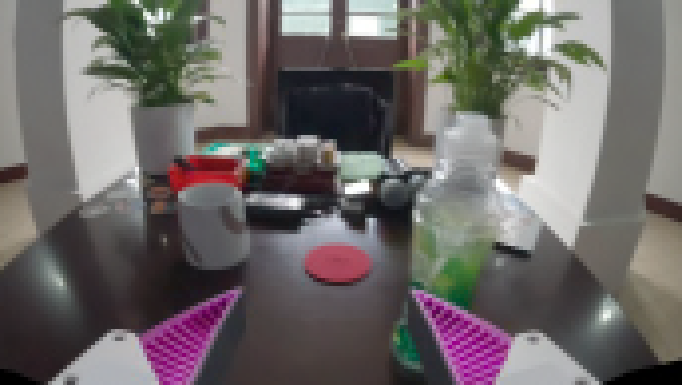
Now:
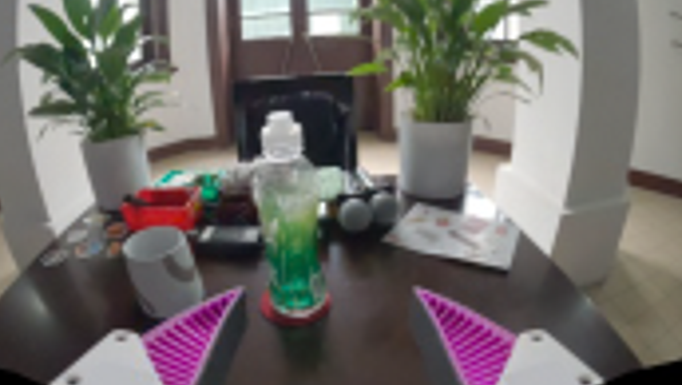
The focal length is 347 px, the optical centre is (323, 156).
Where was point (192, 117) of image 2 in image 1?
[226, 104]
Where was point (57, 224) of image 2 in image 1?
[86, 191]
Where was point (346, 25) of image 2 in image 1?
[384, 29]
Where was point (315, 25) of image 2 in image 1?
[353, 26]
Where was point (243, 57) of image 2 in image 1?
[281, 51]
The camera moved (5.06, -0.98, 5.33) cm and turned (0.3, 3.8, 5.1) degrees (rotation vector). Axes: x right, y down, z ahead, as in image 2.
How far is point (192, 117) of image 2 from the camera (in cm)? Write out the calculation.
Same point in image 1: (226, 104)
Lens distortion: too large to triangulate
Depth ≈ 336.7 cm
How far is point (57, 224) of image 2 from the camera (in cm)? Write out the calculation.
Same point in image 1: (86, 191)
Lens distortion: too large to triangulate
Depth ≈ 111.6 cm
